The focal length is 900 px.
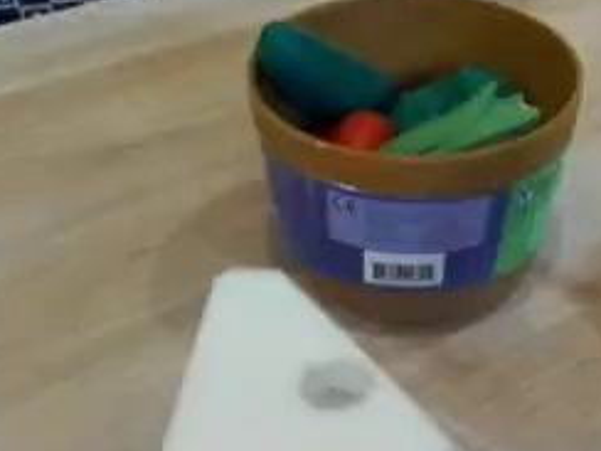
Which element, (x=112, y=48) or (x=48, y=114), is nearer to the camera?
(x=48, y=114)

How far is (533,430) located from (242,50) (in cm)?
33.1

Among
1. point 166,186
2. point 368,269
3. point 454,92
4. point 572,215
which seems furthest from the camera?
point 166,186

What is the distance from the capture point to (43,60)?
585 mm

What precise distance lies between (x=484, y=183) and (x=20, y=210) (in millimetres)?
249

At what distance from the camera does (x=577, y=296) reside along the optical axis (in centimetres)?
39.3

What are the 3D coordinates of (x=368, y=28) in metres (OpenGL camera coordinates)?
(0.032, 0.094, -0.422)

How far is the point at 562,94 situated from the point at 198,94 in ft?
0.80

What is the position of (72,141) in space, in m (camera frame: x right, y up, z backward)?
(-0.121, 0.046, -0.513)

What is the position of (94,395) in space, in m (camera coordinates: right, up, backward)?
(-0.078, -0.066, -0.375)

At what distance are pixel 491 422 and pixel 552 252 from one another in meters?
0.10

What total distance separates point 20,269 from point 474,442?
0.22 metres

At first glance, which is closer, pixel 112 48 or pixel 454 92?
pixel 454 92

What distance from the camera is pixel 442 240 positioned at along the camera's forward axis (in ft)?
1.12

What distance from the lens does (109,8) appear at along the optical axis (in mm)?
635

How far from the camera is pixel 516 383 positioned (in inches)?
14.19

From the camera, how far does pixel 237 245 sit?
1.431ft

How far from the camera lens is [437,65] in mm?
432

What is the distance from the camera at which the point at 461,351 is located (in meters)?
0.38

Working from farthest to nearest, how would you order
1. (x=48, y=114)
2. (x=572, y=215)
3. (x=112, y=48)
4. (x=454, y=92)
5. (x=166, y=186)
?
1. (x=112, y=48)
2. (x=48, y=114)
3. (x=166, y=186)
4. (x=572, y=215)
5. (x=454, y=92)

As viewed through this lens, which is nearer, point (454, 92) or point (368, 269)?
point (368, 269)

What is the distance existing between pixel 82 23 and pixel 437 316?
1.180 ft

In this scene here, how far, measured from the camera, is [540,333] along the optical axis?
379 millimetres
